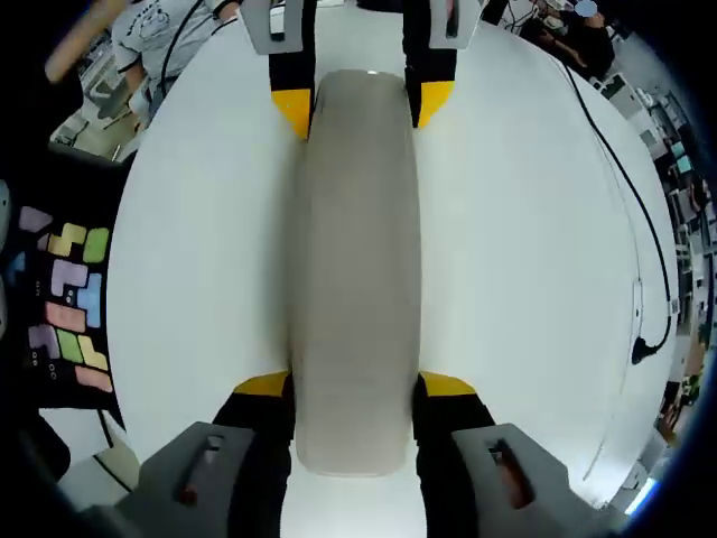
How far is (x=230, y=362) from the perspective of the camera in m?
0.119

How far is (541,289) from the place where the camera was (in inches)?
4.97

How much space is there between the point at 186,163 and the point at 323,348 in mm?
171

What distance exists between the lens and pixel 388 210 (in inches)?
3.92

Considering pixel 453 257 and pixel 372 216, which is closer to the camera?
pixel 372 216

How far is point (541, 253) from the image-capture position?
129 mm

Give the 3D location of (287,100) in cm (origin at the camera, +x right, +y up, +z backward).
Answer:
(-3.6, 8.7, -9.6)

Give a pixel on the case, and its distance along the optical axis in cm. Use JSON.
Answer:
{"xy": [357, 105], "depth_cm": 10.6}

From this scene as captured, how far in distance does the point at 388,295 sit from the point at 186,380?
0.474 feet

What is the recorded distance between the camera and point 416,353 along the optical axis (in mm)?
96

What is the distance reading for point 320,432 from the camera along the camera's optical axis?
0.086 m

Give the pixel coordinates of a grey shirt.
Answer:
[150,39]

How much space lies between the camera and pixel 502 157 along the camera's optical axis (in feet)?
0.454

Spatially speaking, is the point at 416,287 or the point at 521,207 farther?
the point at 521,207

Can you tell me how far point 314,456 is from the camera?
0.083m

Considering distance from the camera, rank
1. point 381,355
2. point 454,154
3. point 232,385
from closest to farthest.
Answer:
point 381,355
point 232,385
point 454,154

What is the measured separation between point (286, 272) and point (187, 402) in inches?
4.78

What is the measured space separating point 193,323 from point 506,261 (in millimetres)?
203

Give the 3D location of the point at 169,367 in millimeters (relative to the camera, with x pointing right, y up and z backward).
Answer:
(-131, -69, -116)
